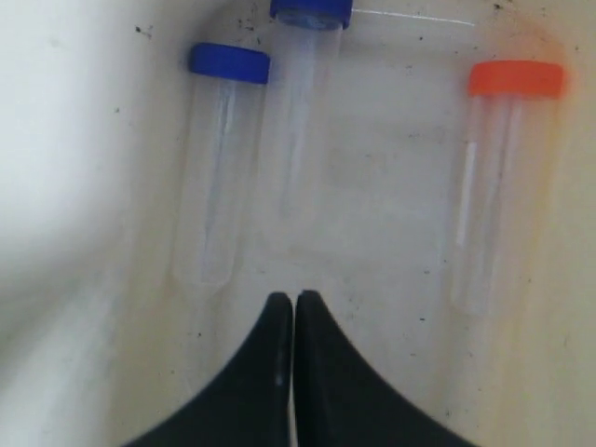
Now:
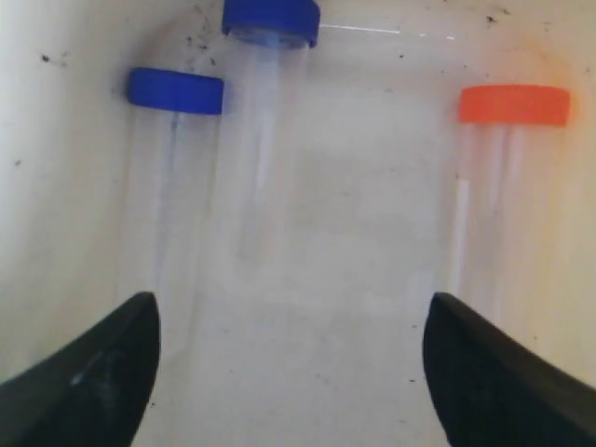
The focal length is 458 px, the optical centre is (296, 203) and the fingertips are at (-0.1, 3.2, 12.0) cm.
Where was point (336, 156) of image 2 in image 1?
[363, 123]
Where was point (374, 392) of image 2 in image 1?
[388, 328]
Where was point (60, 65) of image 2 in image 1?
[147, 36]
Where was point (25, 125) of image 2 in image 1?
[122, 82]
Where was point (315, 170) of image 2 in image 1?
[345, 136]
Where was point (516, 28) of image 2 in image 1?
[519, 14]
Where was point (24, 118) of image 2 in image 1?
[122, 76]
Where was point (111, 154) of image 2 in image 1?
[176, 114]
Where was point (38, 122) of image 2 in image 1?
[130, 81]
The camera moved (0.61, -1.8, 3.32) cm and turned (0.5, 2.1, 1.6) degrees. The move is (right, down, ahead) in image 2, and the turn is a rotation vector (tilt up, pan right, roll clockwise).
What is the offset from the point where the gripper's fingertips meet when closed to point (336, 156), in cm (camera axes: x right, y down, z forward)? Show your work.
Match in image 1: (363, 123)
Lens distortion: small
Corrected for the turn = (363, 123) rotated by (-0.5, -2.1, -1.6) degrees = (344, 126)
Disparity in y = 126 - 156 = -30 px
Pixels from centre = 126 - 203 = -77 px
Depth = (focal length × move down - pixels from centre × move ahead) / disparity = (458 × (-1.8) - (-77) × 3.32) / (-30) = (-824.4 - (-255.64)) / (-30) = -568.76 / (-30) = 19.0 cm
Right of the camera = (x - centre x) × depth / focal length = (336 - 296) × 19.0 / 458 = 1.7 cm
Down from the camera = (y - centre y) × depth / focal length = (156 - 203) × 19.0 / 458 = -1.9 cm
From the fingertips = (right, down, depth) - fingertips = (1.7, -1.9, 19.0) - (-0.1, 3.2, 12.0) = (1.8, -5.1, 7.0) cm
Between the fingers? no
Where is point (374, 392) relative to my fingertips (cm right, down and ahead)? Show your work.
Match in image 1: (388, 328)
Lens distortion: small
Corrected for the turn = (388, 328) rotated by (-0.5, -2.1, -1.6) degrees = (374, 329)
Disparity in y = 329 - 392 = -63 px
Pixels from centre = 329 - 203 = 126 px
Depth = (focal length × move down - pixels from centre × move ahead) / disparity = (458 × (-1.8) - 126 × 3.32) / (-63) = (-824.4 - 418.32) / (-63) = -1242.72 / (-63) = 19.7 cm
Right of the camera = (x - centre x) × depth / focal length = (374 - 296) × 19.7 / 458 = 3.4 cm
Down from the camera = (y - centre y) × depth / focal length = (392 - 203) × 19.7 / 458 = 8.1 cm
From the fingertips = (right, down, depth) - fingertips = (3.4, 8.1, 19.7) - (-0.1, 3.2, 12.0) = (3.5, 4.9, 7.7) cm
Between the fingers? no
